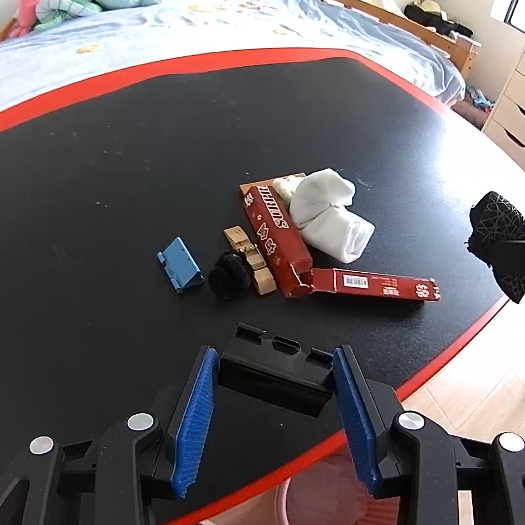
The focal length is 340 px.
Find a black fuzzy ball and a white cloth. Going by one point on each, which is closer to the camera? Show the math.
Black fuzzy ball: pixel (229, 276), depth ≈ 20.0 cm
White cloth: pixel (330, 219), depth ≈ 22.7 cm
Compare the depths: 20.0 < 22.7
Closer: black fuzzy ball
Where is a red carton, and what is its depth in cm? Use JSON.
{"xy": [278, 239], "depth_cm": 22.9}
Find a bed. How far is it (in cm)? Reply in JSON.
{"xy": [49, 47], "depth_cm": 64.1}
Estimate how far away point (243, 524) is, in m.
0.488
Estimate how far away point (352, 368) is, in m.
0.100
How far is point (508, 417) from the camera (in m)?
0.654
